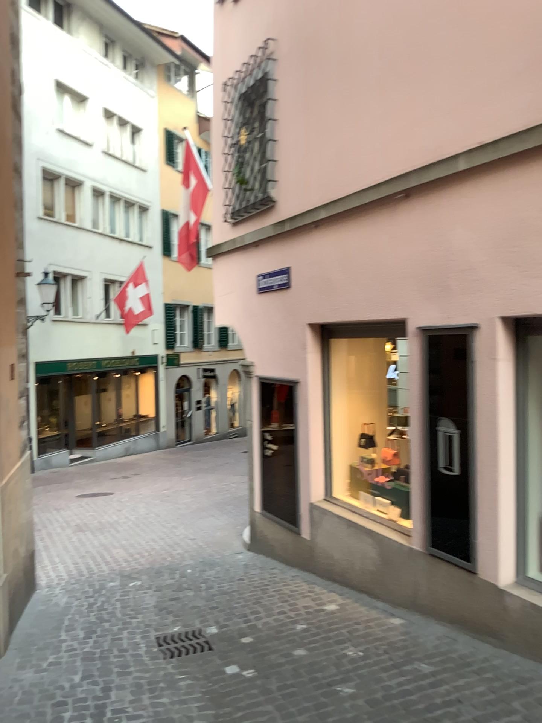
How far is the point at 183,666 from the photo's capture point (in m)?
3.98

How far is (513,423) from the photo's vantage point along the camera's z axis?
3.86m

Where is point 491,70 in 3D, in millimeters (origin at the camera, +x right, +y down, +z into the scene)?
(1382, -1821, 3791)

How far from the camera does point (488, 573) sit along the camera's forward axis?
3.98 meters

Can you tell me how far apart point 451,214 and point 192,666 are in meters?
3.50

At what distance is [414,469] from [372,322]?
123cm

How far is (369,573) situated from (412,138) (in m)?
3.46

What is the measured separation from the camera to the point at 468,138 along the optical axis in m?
3.96

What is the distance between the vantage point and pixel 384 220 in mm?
4750

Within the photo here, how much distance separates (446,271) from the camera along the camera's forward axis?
4.18 meters

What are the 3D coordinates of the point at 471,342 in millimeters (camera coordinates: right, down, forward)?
(1315, -116, 3963)

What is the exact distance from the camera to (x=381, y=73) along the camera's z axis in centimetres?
473

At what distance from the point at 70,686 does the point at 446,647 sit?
2.39 meters

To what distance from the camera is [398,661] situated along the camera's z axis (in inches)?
149

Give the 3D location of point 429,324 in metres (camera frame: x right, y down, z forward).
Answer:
(1.14, -0.25, 4.36)

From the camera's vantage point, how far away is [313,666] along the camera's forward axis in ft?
12.6
